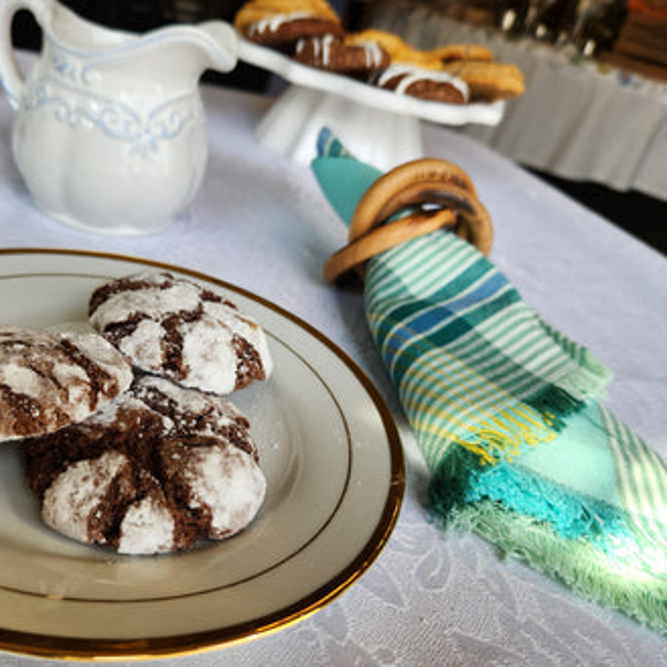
How far is the brown cookie dough located at column 1, row 388 from the wooden napkin ring located at column 430, row 213? Report lengths in mm. Leave out the unit.

169

I'd like the distance from the camera to the brown cookie dough located at column 1, row 388. Report lengths in mm. Leave out the unit.

218

Guess how far the wooden napkin ring located at column 430, row 213 is from the lens. Report lengths in mm. Leave out the unit.

320

